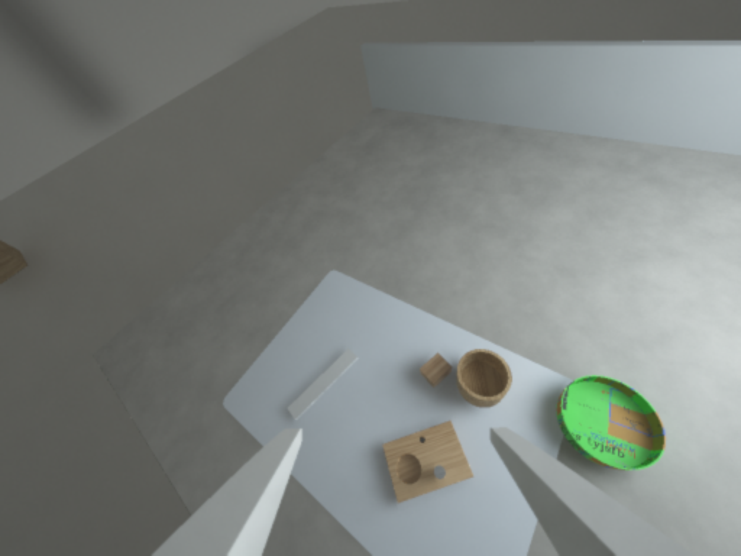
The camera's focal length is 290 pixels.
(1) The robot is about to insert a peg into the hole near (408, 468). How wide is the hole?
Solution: approx. 3.0 cm
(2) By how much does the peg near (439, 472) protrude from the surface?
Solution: approx. 3.5 cm
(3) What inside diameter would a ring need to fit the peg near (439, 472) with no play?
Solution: approx. 1.2 cm
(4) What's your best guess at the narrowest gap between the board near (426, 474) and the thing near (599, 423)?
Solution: approx. 11.7 cm
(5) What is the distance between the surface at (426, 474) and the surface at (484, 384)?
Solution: approx. 13.1 cm
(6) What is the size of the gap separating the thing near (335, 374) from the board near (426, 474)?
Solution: approx. 11.1 cm
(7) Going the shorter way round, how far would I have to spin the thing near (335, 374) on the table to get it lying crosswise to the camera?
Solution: approx. 43 degrees
